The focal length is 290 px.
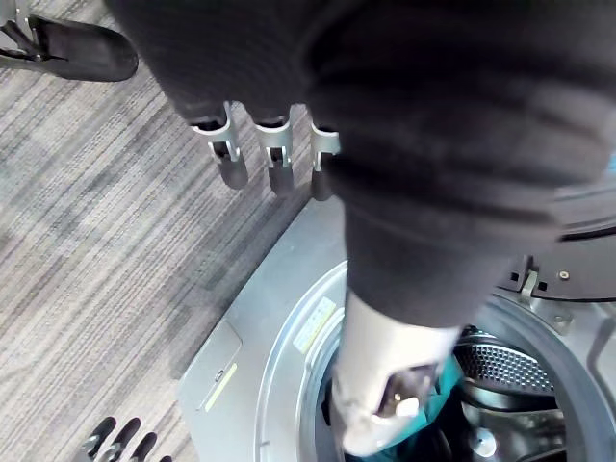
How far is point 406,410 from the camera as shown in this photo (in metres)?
0.108

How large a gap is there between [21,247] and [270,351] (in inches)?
15.53

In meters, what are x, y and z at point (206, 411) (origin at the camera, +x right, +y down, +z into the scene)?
(-0.196, 0.305, 0.516)

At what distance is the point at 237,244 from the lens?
1.900 feet

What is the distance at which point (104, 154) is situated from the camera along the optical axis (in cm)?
43.2

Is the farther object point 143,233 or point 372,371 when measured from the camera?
point 143,233

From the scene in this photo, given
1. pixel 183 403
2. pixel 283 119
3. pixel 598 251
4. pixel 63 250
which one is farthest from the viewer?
pixel 183 403

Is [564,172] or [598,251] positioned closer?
[564,172]

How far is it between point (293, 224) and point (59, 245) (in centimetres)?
38.8

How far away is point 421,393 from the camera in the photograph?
10.0cm

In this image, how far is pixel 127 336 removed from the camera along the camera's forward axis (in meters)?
0.517

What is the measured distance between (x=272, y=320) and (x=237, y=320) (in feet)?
0.324

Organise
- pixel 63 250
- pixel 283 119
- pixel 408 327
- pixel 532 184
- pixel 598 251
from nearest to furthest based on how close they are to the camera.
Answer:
pixel 532 184
pixel 408 327
pixel 283 119
pixel 598 251
pixel 63 250

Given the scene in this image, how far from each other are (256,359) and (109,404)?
11.65 inches

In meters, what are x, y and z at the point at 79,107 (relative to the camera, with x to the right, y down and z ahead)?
(-0.332, -0.185, 0.404)

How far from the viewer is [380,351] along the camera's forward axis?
0.279 ft

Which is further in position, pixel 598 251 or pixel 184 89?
pixel 598 251

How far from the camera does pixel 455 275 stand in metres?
0.064

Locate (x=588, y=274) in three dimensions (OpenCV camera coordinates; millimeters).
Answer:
(219, 28, 233)

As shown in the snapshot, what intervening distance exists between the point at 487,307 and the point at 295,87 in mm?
345

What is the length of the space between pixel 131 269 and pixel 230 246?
0.554 feet

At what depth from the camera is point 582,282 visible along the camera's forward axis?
0.237 metres

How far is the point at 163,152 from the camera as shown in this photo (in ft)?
1.538
